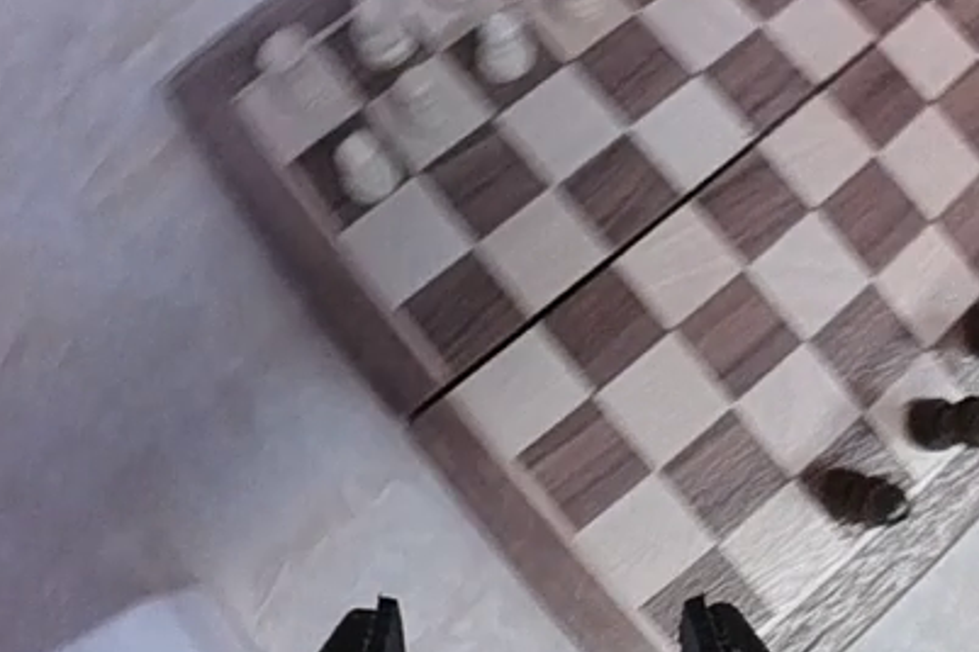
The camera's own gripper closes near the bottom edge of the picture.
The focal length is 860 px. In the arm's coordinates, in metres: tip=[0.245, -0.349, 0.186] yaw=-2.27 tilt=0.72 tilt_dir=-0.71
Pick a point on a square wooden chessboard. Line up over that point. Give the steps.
Square wooden chessboard: at (663, 278)
Spot straight below the gripper: (535, 525)
Error right in the image: about 0.041 m
Error up in the image: about 0.074 m
Image right, in the arm's axes = (cos(yaw), sin(yaw)) = (cos(-2.27), sin(-2.27)) = (-0.644, -0.765)
Image up, in the arm's axes = (-sin(yaw), cos(yaw)) = (0.765, -0.644)
Move = error right * image right + error up * image up = 0.041 * (-0.644, -0.765) + 0.074 * (0.765, -0.644) = (0.030, -0.079) m
Target = tip + move = (0.245, -0.349) + (0.030, -0.079) = (0.275, -0.428) m
Distance to move = sqrt(0.030^2 + (-0.079)^2) = 0.085 m
Already lined up (within 0.02 m)? 0.085 >= 0.02, so no
